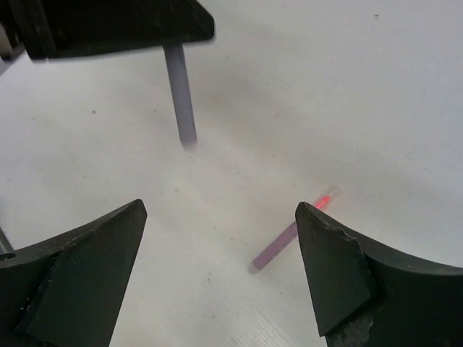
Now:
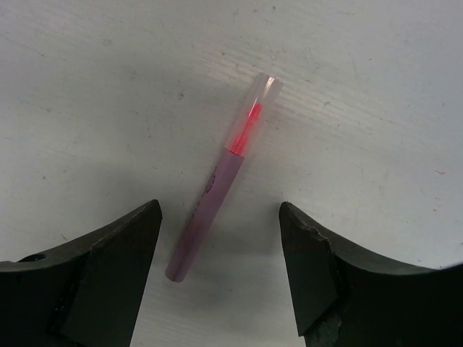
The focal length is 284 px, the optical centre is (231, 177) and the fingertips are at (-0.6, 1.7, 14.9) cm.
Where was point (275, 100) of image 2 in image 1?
[337, 197]
